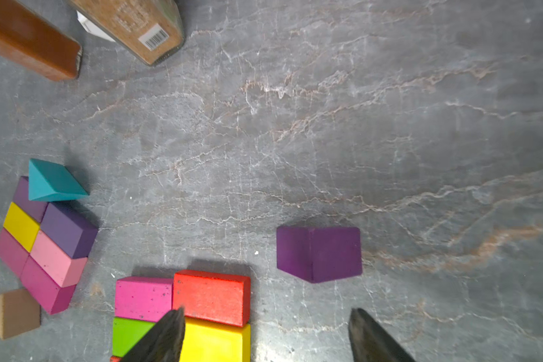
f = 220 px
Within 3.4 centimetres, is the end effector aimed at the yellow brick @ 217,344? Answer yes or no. No.
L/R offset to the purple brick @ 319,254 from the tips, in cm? Right by 3.0 centimetres.
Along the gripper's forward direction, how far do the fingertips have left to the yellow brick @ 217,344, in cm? Around 3.3 centimetres.
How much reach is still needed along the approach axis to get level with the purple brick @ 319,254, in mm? Around 38 millimetres.
